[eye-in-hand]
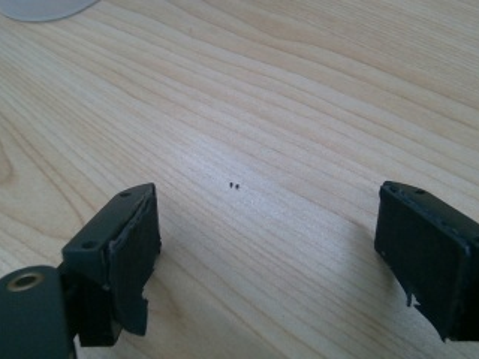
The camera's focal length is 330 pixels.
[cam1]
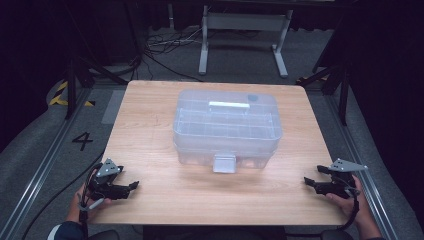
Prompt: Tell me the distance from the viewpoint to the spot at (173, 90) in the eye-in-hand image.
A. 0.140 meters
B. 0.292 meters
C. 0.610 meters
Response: A. 0.140 meters

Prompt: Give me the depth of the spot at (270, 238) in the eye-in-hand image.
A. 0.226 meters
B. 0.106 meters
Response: B. 0.106 meters

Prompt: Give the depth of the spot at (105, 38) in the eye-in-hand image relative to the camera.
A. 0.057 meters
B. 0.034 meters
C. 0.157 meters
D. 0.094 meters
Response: C. 0.157 meters

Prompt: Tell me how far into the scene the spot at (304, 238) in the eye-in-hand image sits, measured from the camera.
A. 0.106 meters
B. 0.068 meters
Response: A. 0.106 meters

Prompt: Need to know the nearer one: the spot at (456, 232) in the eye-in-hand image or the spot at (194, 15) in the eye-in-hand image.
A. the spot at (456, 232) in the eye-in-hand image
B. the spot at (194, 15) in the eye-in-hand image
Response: A. the spot at (456, 232) in the eye-in-hand image

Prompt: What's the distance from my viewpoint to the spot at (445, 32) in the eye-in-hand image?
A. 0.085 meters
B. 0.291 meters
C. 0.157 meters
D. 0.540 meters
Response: C. 0.157 meters

